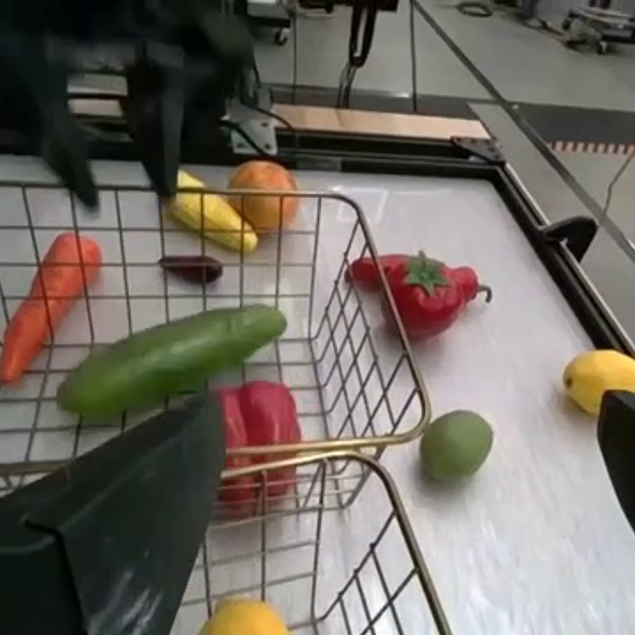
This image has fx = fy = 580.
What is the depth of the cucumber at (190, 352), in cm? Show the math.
Physical size ≈ 16.3 cm
Edge pixels: (59, 402), (285, 318)
Apparent size = √((285 - 59)² + (402 - 318)²) = 241 px
Distance from the camera = focal length × physical size / apparent size = 580 × 16.3 / 241 = 39.2 cm
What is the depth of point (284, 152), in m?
0.676
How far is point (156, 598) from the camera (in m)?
0.079
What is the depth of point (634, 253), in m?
2.383
